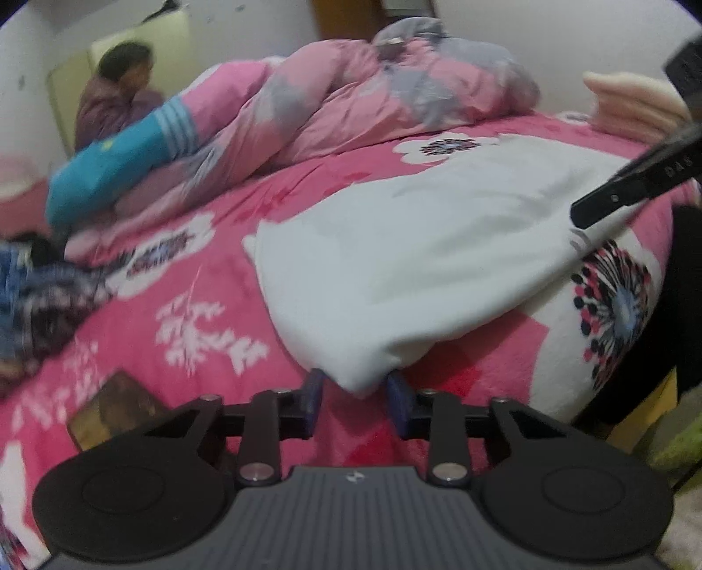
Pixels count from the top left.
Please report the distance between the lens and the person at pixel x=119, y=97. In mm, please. 696mm, roughly.
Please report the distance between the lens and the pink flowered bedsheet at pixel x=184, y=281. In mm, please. 342mm, roughly.
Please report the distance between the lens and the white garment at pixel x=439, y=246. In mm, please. 222mm, roughly.
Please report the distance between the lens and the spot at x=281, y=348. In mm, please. 204mm, roughly.
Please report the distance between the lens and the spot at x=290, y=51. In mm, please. 2040mm, roughly.
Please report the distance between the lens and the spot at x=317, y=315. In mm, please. 193mm, roughly.
